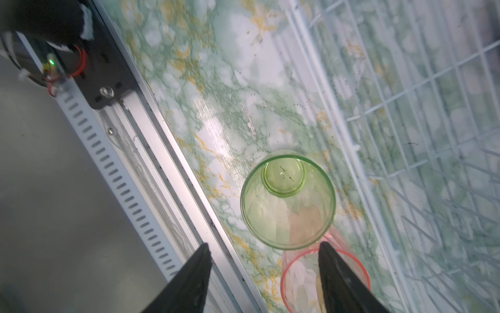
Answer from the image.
axial distance tip to the translucent green tumbler seen at column 287, row 192: 5.2 in
required lateral move for the translucent green tumbler seen at column 287, row 192: Right
